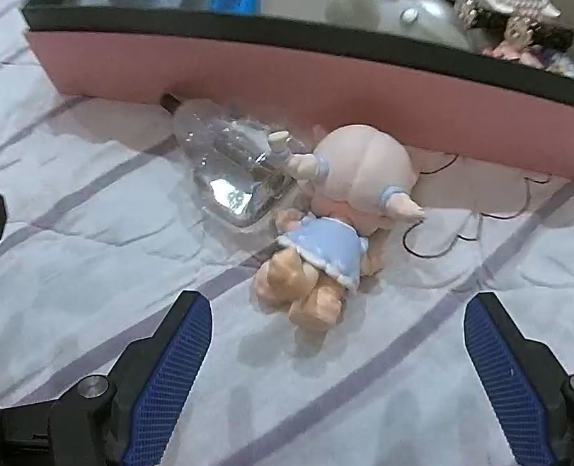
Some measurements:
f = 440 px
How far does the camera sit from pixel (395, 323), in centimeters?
15.6 cm.
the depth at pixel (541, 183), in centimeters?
The depth is 17.4 cm.
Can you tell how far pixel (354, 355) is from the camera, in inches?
About 6.0 in from the camera.
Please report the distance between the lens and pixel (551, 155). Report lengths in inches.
I'd say 6.5 in.
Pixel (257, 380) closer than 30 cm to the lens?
Yes.
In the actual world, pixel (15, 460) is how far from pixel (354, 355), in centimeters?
Roughly 11.6 cm.
